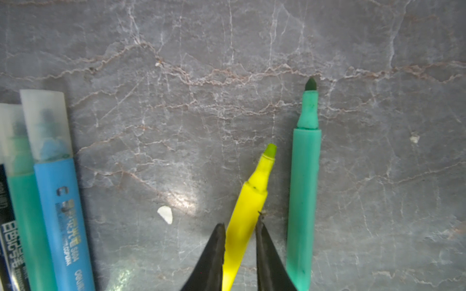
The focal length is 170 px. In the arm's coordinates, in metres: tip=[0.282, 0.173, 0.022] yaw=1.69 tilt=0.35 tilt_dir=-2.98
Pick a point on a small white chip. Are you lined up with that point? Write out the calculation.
Small white chip: at (165, 214)
Spot straight below the gripper: (237, 233)
Gap right in the image: about -0.046 m
Gap up in the image: about 0.003 m
Image right, in the arm's axes = (cos(yaw), sin(yaw)) = (cos(1.69), sin(1.69)) = (-0.119, 0.993)
Image up, in the arm's axes = (-sin(yaw), cos(yaw)) = (-0.993, -0.119)
Move = gap right * image right + gap up * image up = -0.046 * (-0.119, 0.993) + 0.003 * (-0.993, -0.119) = (0.002, -0.046) m
New position = tip + move = (0.282, 0.173) + (0.002, -0.046) = (0.284, 0.127) m
Distance to move = sqrt(0.002^2 + (-0.046)^2) = 0.046 m
Lined up (within 0.02 m)? 0.046 >= 0.02, so no
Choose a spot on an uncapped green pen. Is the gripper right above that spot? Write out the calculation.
Uncapped green pen: at (303, 188)
Spot straight below the gripper: (237, 233)
Gap right in the image: about 0.036 m
Gap up in the image: about 0.025 m
Image right, in the arm's axes = (cos(yaw), sin(yaw)) = (cos(1.69), sin(1.69)) = (-0.119, 0.993)
Image up, in the arm's axes = (-sin(yaw), cos(yaw)) = (-0.993, -0.119)
Move = gap right * image right + gap up * image up = 0.036 * (-0.119, 0.993) + 0.025 * (-0.993, -0.119) = (-0.029, 0.033) m
New position = tip + move = (0.282, 0.173) + (-0.029, 0.033) = (0.253, 0.206) m
Distance to move = sqrt((-0.029)^2 + 0.033^2) = 0.044 m
Lined up (within 0.02 m)? 0.044 >= 0.02, so no
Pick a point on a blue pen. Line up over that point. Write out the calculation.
Blue pen: at (63, 214)
Spot straight below the gripper: (237, 233)
Gap right in the image: about -0.098 m
Gap up in the image: about 0.011 m
Image right, in the arm's axes = (cos(yaw), sin(yaw)) = (cos(1.69), sin(1.69)) = (-0.119, 0.993)
Image up, in the arm's axes = (-sin(yaw), cos(yaw)) = (-0.993, -0.119)
Move = gap right * image right + gap up * image up = -0.098 * (-0.119, 0.993) + 0.011 * (-0.993, -0.119) = (0.001, -0.099) m
New position = tip + move = (0.282, 0.173) + (0.001, -0.099) = (0.283, 0.074) m
Distance to move = sqrt(0.001^2 + (-0.099)^2) = 0.099 m
Lined up to begin with (within 0.02 m)? 0.099 >= 0.02, so no
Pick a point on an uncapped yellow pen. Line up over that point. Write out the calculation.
Uncapped yellow pen: at (257, 188)
Spot straight below the gripper: (237, 233)
Gap right in the image: about 0.011 m
Gap up in the image: about 0.025 m
Image right, in the arm's axes = (cos(yaw), sin(yaw)) = (cos(1.69), sin(1.69)) = (-0.119, 0.993)
Image up, in the arm's axes = (-sin(yaw), cos(yaw)) = (-0.993, -0.119)
Move = gap right * image right + gap up * image up = 0.011 * (-0.119, 0.993) + 0.025 * (-0.993, -0.119) = (-0.026, 0.008) m
New position = tip + move = (0.282, 0.173) + (-0.026, 0.008) = (0.256, 0.181) m
Distance to move = sqrt((-0.026)^2 + 0.008^2) = 0.027 m
Lined up to begin with (within 0.02 m)? 0.027 >= 0.02, so no
